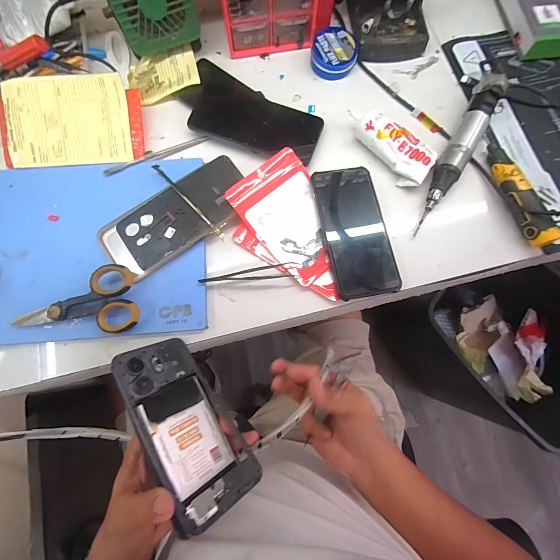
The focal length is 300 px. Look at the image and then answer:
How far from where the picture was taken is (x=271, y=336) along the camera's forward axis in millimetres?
1066

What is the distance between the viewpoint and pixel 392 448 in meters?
0.33

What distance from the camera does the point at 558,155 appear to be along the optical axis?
400 millimetres

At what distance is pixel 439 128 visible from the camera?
0.41 meters

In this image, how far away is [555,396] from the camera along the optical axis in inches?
27.77

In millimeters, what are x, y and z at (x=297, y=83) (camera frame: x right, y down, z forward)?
(25, -283, 429)

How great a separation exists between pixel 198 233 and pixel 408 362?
0.93 m

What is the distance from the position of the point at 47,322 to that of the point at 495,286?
982mm

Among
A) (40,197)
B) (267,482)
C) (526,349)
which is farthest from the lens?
(526,349)

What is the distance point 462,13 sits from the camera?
0.47 metres

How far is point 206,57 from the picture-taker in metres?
0.43

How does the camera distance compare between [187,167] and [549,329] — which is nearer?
[187,167]

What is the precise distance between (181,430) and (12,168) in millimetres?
393

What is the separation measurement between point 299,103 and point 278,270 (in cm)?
24.8

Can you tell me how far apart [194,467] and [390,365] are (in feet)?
3.10

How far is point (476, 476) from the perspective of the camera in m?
1.00

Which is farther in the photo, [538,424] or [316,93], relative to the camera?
[538,424]

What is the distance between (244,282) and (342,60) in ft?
1.11

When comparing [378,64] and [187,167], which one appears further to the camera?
[378,64]

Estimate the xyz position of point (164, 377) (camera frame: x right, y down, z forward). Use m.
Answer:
(-0.114, 0.096, 0.295)

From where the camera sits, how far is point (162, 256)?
35.0 centimetres

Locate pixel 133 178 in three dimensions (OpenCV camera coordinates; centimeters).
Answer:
(-18.3, -12.8, 37.4)

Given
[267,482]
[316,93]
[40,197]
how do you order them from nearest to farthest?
[267,482], [40,197], [316,93]
